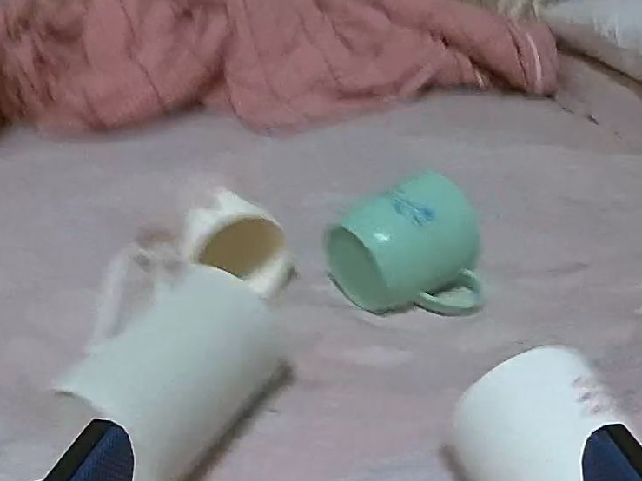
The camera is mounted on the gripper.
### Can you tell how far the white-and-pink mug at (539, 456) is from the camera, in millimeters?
186 mm

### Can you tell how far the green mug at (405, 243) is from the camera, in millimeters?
367 mm

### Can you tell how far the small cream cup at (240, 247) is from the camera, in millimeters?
404 mm

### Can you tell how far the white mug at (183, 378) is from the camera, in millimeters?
235 mm

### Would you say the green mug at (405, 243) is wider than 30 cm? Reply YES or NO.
NO

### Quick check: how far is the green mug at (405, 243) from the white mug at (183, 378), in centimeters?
18.7 cm

